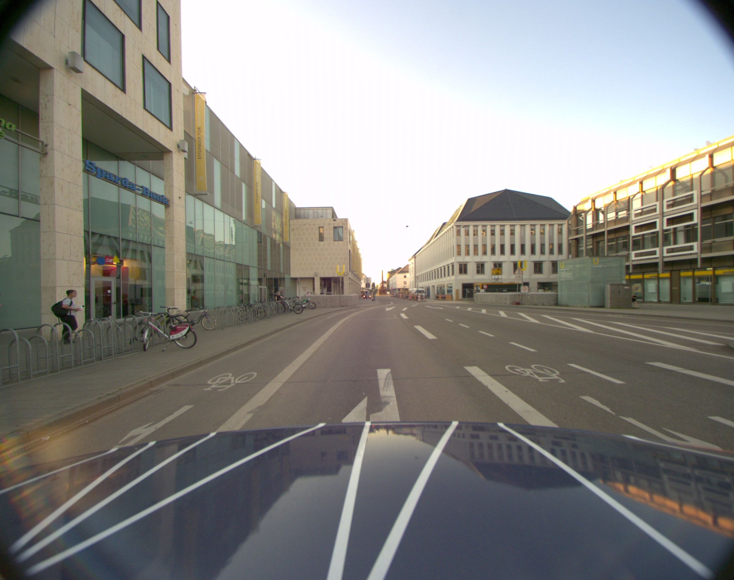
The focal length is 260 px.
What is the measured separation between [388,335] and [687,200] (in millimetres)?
31103

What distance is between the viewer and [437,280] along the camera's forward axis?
56.0 m

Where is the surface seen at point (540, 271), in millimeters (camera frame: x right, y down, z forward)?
(35569, -4414, 53218)

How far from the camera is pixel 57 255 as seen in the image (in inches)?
340

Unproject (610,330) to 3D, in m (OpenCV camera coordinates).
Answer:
(8.61, 1.34, 9.17)

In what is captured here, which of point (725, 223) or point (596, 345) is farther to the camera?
point (725, 223)

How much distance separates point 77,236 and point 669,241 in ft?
144

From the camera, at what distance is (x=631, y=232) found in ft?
83.9

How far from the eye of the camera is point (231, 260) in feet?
82.9

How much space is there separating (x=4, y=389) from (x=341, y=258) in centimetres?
3968

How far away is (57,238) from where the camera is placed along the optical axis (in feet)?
28.3

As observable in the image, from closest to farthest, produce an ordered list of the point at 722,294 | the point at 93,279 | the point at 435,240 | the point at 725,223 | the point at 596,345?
the point at 596,345
the point at 93,279
the point at 722,294
the point at 725,223
the point at 435,240

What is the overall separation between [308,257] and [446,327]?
3623 cm

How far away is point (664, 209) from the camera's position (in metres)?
22.9

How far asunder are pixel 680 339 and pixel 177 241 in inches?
821

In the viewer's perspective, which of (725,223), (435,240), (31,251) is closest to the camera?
(31,251)

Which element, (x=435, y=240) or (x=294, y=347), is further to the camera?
(x=435, y=240)

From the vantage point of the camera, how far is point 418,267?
257 feet

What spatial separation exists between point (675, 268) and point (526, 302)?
1307cm

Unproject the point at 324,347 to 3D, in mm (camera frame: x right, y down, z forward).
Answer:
(-1310, 1637, 7734)

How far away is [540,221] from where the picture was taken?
42915 mm

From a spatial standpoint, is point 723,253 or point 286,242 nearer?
point 723,253

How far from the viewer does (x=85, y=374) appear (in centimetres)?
547
